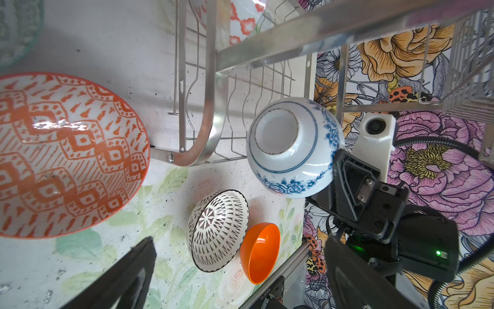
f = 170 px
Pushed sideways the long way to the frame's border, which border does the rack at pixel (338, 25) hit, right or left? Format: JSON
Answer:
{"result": "left"}
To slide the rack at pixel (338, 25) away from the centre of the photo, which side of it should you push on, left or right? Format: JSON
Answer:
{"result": "left"}
